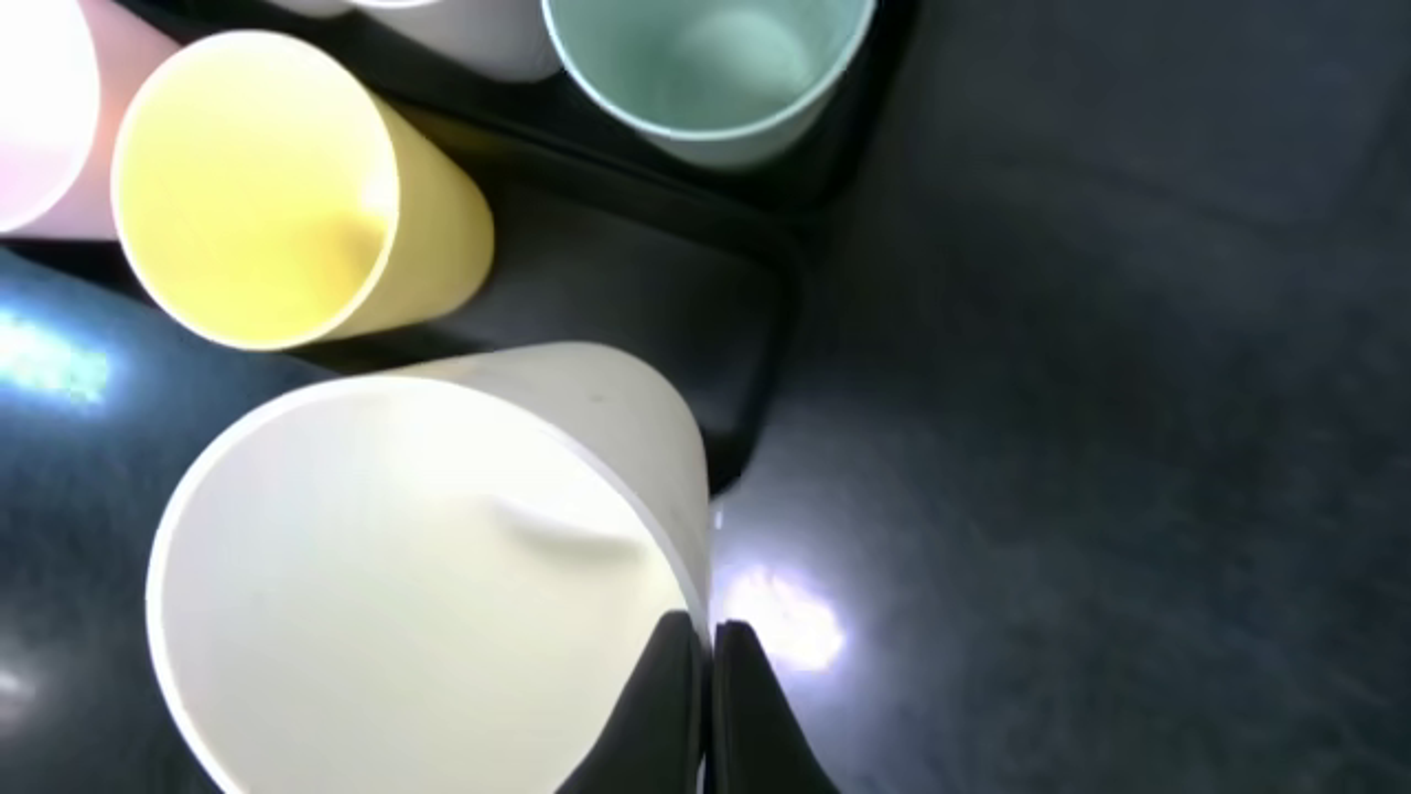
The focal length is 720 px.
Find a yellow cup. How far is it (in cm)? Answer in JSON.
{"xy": [305, 232], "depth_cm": 22.5}
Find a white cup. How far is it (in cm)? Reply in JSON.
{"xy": [433, 550], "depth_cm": 14.4}
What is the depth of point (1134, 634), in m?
0.248
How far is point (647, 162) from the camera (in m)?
0.249
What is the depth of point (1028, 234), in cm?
24.1
